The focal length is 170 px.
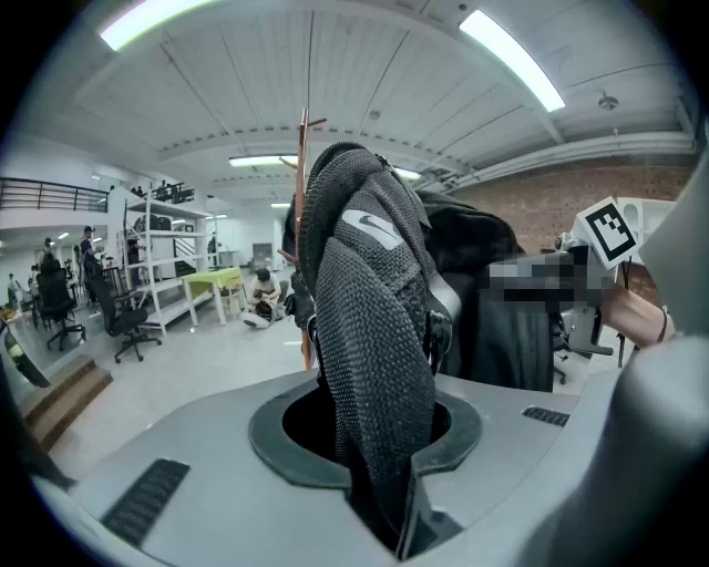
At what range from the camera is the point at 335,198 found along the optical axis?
0.079 meters

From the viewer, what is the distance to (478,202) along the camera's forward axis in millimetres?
2818

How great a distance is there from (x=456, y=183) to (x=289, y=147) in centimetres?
334.6

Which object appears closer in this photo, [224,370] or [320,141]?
[224,370]

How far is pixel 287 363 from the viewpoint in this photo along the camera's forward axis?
4.987 ft

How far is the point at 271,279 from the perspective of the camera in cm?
247.2

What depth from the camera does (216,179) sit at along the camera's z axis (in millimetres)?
3039

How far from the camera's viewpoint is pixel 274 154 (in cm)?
209.6

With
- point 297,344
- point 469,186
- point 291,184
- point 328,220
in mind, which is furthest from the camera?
point 291,184

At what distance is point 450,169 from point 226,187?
209.88 inches

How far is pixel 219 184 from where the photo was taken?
10.701 ft

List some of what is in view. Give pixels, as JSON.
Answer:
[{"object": "grey mesh shoulder strap", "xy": [371, 331]}]

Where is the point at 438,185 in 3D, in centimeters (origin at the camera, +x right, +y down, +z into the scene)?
(185.9, -226.3, 333.8)

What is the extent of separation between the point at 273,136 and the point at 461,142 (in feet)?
9.918

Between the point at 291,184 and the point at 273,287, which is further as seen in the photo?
the point at 291,184

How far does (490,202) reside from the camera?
2545mm

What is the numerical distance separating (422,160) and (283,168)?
295.7cm

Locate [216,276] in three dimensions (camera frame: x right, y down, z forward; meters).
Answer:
(-2.005, -0.097, 1.972)
